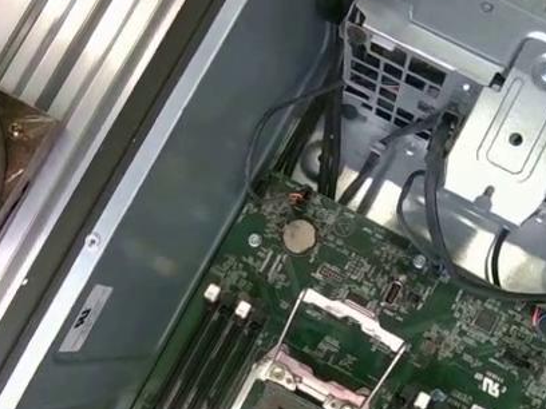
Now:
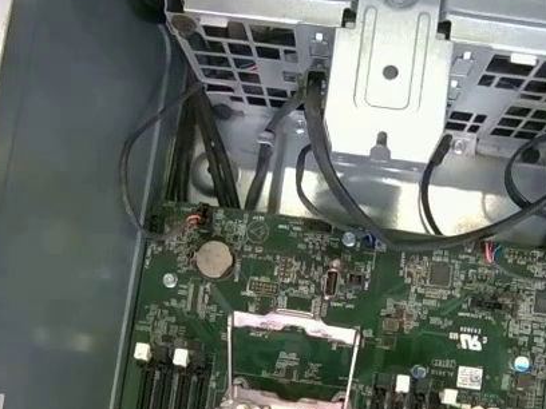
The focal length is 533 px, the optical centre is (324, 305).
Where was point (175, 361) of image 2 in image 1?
[237, 311]
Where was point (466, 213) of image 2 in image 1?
[526, 275]
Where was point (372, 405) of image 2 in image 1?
out of view
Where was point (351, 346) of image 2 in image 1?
[391, 353]
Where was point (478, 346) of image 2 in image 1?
[496, 393]
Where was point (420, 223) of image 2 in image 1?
[483, 269]
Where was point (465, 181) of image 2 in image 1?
[535, 247]
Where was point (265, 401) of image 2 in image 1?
[299, 372]
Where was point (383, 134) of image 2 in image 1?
[491, 188]
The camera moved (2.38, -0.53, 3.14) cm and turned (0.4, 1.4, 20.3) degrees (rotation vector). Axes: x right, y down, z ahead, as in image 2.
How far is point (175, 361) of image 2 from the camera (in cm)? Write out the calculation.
Same point in image 1: (237, 311)
Lens distortion: small
Without the rotation = (237, 311) rotated by (-0.4, -1.4, -20.3) degrees = (232, 347)
Shift in x = 232 - 175 = 57 px
Pixels from centre = 232 - 324 = -92 px
Depth = (focal length * move right - pixels from centre * move ahead) / shift = (533 * 2.38 - (-92) * 3.14) / 57 = (1268.54 - (-288.88)) / 57 = 1557.42 / 57 = 27.3 cm
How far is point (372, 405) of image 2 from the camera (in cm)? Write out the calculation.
Same point in image 1: out of view, so can't triangulate
Depth ≈ 28.0 cm
